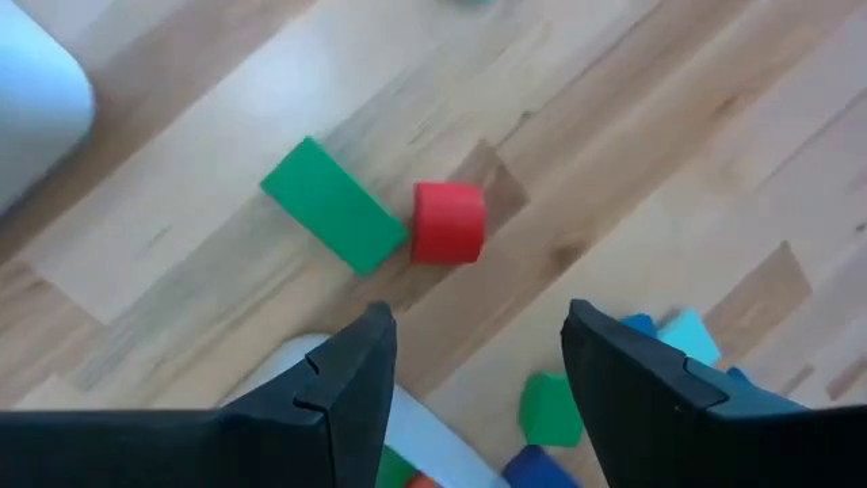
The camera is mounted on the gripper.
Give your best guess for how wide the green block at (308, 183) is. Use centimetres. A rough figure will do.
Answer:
3 centimetres.
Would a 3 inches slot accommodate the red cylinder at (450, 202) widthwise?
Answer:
Yes.
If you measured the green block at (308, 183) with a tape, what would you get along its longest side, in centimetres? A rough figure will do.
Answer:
6 centimetres.
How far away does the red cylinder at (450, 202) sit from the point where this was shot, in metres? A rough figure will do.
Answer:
0.20 metres.
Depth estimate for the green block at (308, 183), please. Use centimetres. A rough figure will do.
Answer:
18 centimetres.
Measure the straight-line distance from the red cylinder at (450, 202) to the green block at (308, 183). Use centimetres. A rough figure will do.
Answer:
6 centimetres.
